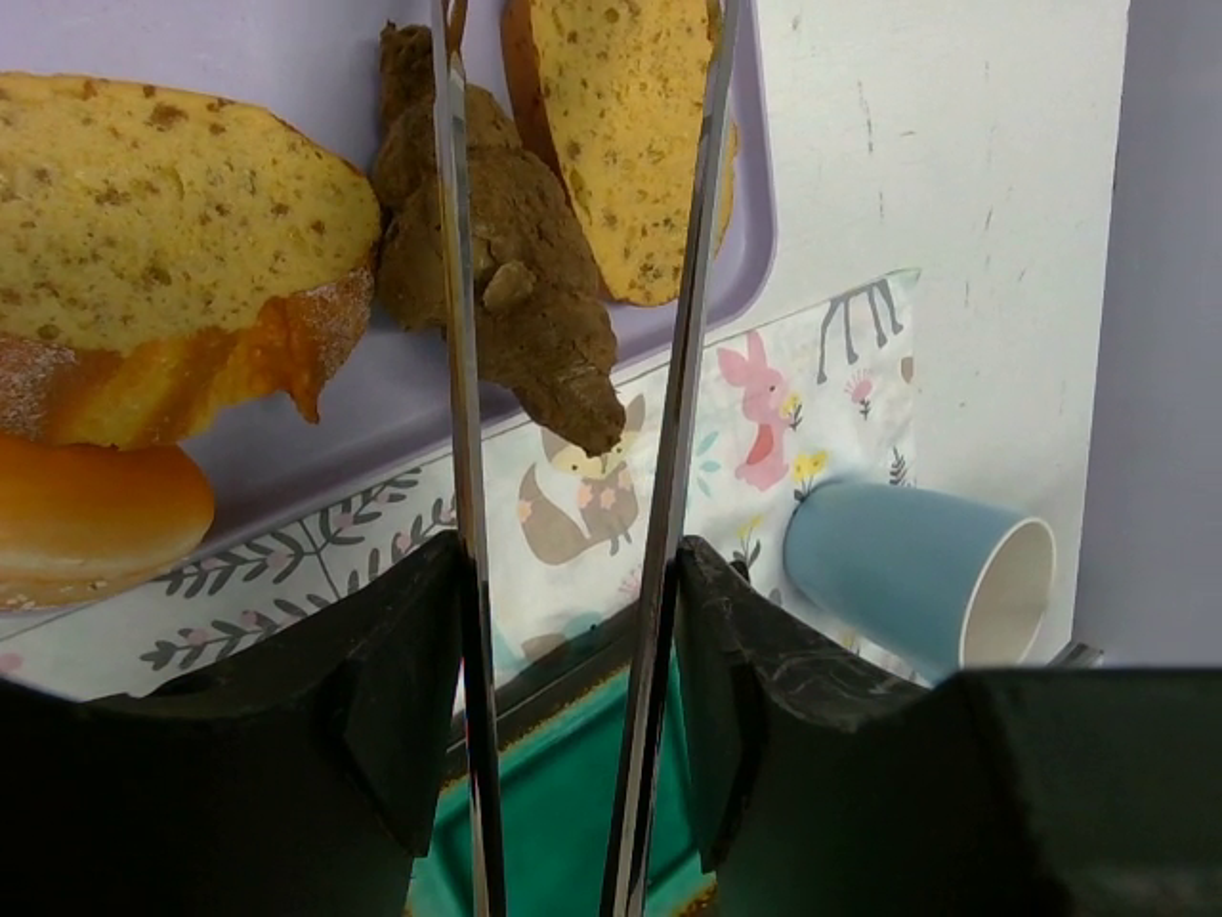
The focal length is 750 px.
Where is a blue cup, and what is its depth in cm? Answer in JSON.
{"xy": [936, 574], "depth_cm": 31.4}
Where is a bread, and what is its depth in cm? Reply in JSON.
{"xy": [188, 258], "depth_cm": 16.3}
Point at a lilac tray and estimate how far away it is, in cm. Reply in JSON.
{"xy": [298, 58], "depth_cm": 20.1}
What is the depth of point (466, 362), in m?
0.159
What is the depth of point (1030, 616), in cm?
35.0
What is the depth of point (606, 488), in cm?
30.5
